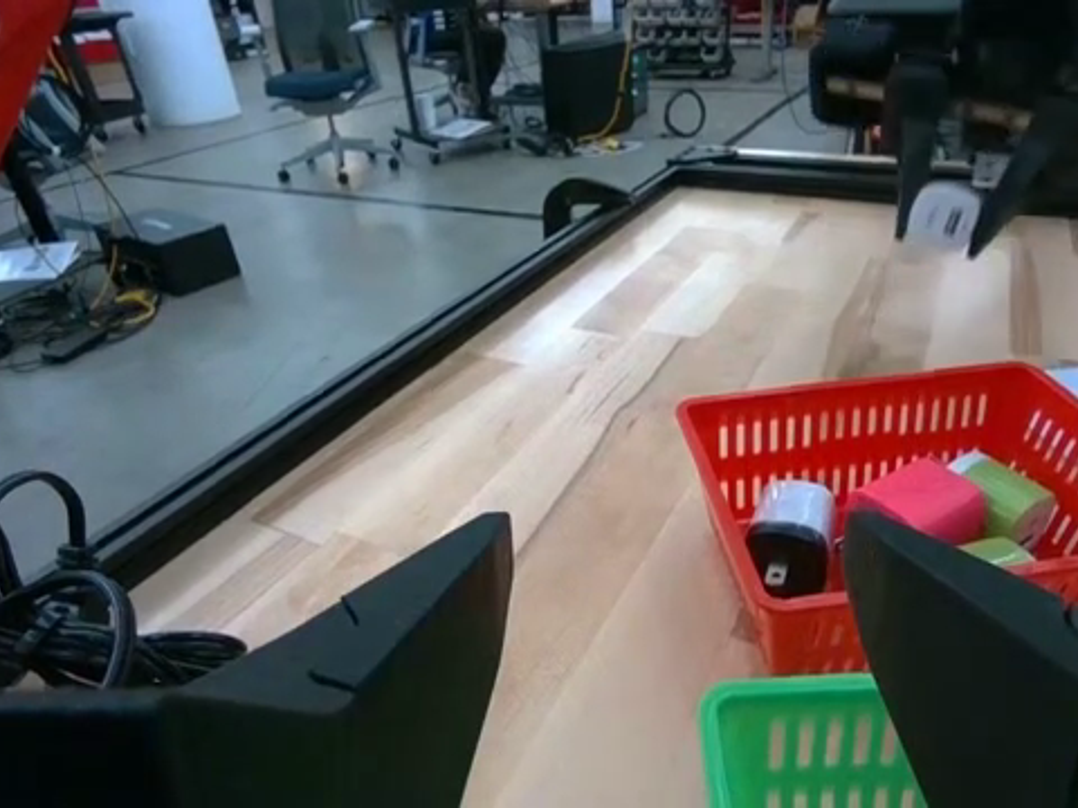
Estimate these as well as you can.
Would a ruler show the cube at column 942, row 218 as wider than 1 centimeter?
[1] No [2] Yes
2

Quick one: depth of the cube at column 942, row 218?
[1] 19.4 centimeters [2] 34.3 centimeters [3] 6.2 centimeters [4] 10.9 centimeters
2

